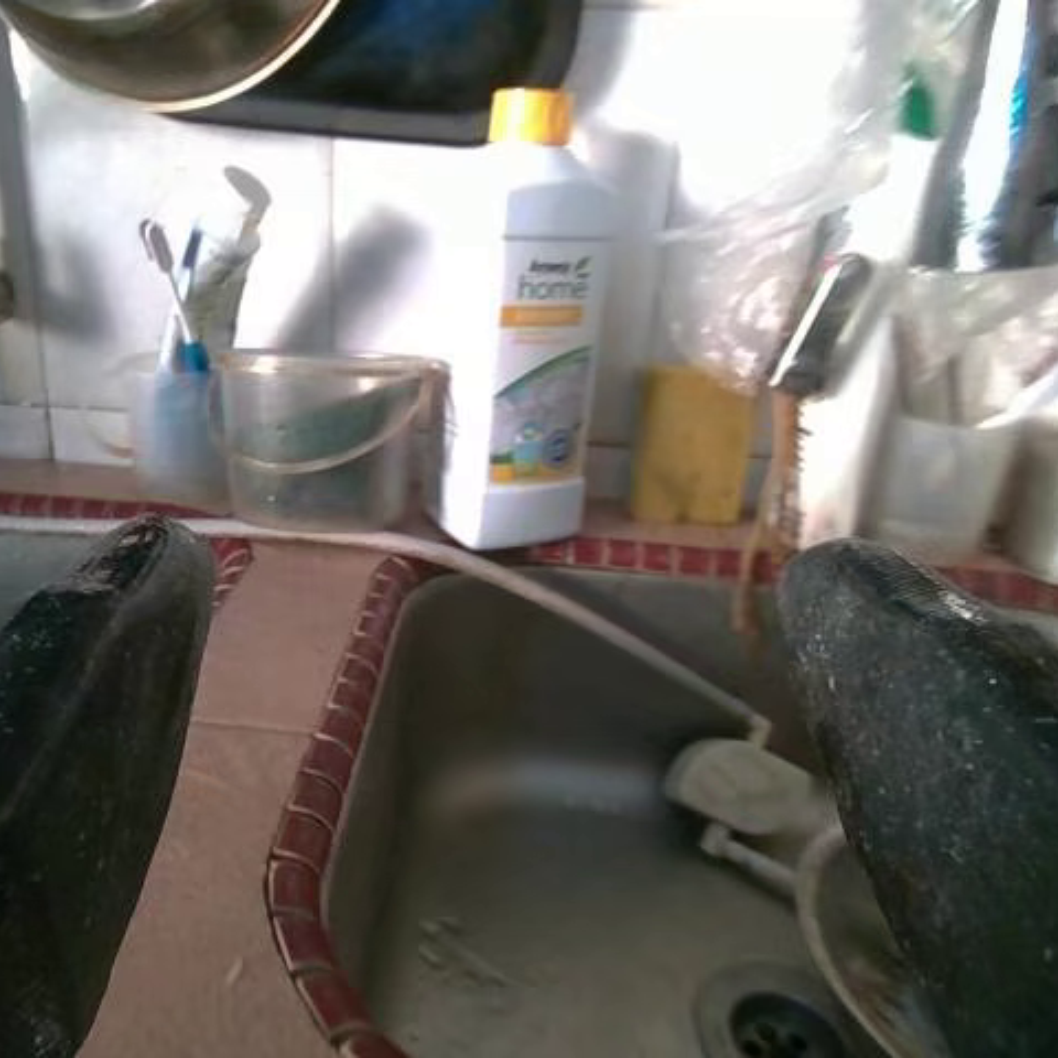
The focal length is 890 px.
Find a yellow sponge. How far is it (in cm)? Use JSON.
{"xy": [686, 441], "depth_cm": 50.9}
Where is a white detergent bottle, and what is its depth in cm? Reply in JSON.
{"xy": [534, 373], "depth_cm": 44.6}
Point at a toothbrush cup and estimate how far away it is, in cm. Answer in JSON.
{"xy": [177, 397], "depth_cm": 50.2}
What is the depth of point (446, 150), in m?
0.504
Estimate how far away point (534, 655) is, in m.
0.497
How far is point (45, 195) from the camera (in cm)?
53.3
